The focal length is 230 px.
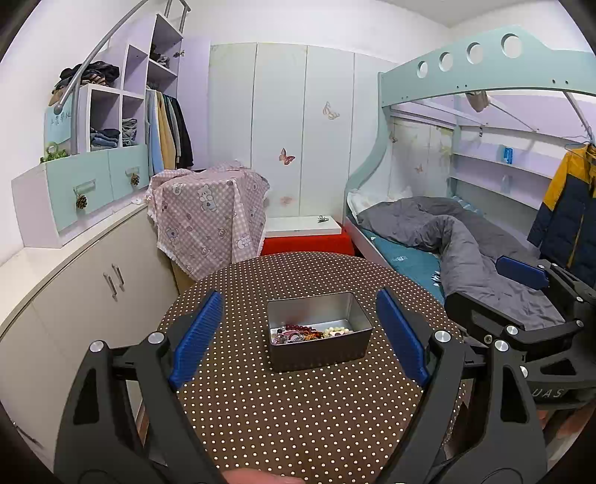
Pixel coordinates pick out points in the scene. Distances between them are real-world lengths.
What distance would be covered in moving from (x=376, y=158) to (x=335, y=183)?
40.9 cm

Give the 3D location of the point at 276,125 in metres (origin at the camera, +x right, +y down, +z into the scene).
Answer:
(-0.172, -0.790, 1.608)

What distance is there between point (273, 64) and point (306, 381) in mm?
1875

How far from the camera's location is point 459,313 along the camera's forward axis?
9.9 cm

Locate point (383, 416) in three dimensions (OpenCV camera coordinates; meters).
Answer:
(0.107, 0.235, 0.205)

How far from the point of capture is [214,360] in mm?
292

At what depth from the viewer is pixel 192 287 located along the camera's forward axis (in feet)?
1.505

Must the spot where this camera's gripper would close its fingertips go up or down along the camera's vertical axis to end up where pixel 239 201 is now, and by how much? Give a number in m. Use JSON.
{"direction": "up", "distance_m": 0.170}

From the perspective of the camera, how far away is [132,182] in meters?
0.904

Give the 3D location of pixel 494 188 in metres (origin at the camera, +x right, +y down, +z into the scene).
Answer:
(1.551, -0.335, 1.308)

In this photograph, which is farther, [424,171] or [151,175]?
[424,171]

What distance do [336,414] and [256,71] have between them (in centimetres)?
190.5

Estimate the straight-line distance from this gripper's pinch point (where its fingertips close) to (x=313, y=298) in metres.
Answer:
0.231

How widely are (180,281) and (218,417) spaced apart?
1176mm

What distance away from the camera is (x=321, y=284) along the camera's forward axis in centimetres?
49.4

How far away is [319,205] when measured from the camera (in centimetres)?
188.1

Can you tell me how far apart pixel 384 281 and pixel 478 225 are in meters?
1.150

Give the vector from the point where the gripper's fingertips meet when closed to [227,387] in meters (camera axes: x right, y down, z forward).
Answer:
(-0.097, 0.180, 0.118)

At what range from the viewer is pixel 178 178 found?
3.583 feet

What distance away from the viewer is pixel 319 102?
61.89 inches

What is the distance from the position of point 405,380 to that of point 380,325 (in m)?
0.124

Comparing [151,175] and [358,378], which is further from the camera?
[151,175]

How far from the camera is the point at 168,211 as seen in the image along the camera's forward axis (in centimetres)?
103.1

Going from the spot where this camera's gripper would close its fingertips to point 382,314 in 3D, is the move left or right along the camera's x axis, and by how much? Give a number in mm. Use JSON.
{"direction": "right", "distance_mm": 40}

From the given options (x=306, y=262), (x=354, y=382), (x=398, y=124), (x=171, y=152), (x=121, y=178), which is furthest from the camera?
(x=398, y=124)

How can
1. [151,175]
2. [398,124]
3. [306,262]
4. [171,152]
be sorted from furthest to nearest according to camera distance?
1. [398,124]
2. [171,152]
3. [151,175]
4. [306,262]

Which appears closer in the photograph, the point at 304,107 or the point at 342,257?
the point at 342,257
